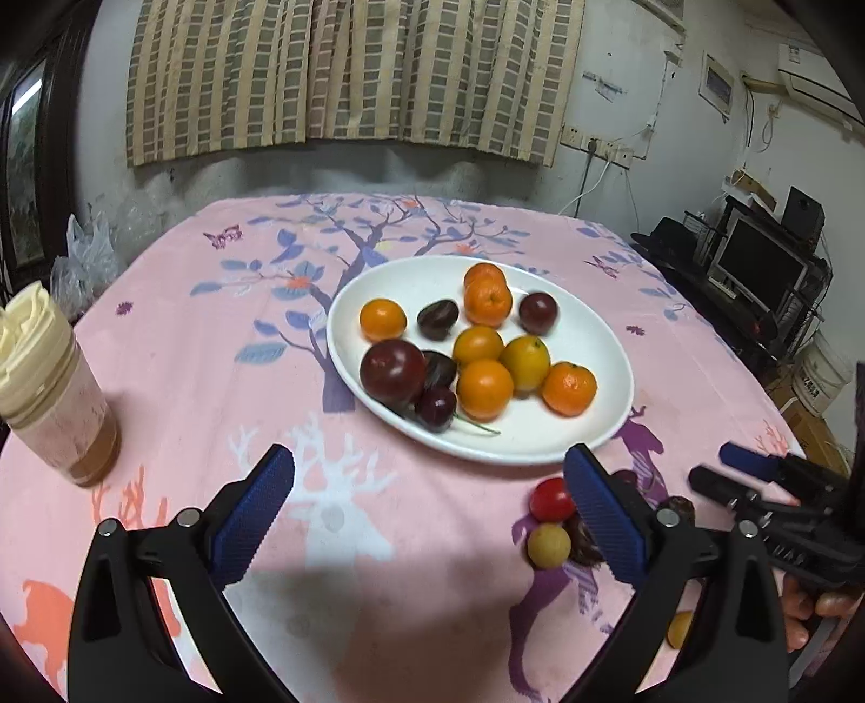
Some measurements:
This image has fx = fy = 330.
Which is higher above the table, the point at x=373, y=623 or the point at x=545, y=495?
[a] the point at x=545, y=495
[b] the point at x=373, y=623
[a]
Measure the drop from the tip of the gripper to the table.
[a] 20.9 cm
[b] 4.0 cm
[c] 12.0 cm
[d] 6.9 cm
[d]
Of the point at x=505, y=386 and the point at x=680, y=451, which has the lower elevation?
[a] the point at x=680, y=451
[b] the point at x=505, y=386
[a]
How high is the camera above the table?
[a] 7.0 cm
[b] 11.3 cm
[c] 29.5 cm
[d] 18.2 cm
[d]
